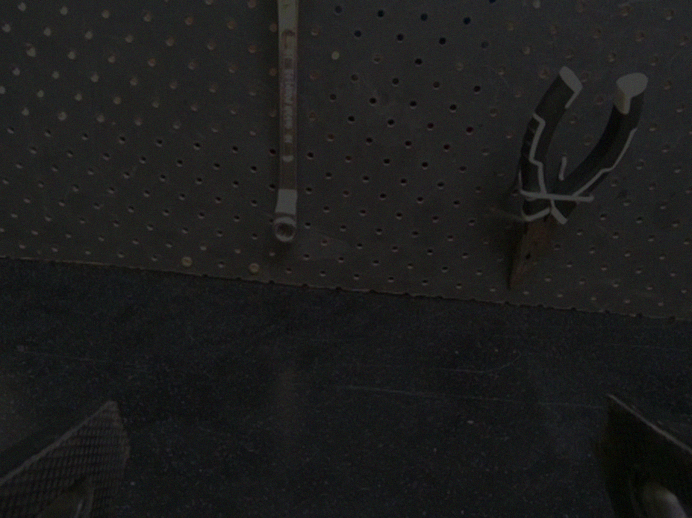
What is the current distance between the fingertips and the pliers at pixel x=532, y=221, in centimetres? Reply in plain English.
Distance from the fingertips to the pliers at pixel x=532, y=221: 25.9 cm.
